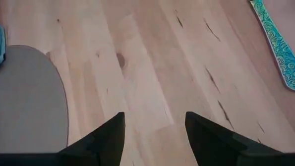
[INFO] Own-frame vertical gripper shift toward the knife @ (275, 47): Up
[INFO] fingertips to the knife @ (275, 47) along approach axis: 3.3 inches
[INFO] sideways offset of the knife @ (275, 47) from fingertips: Right by 5.4 inches
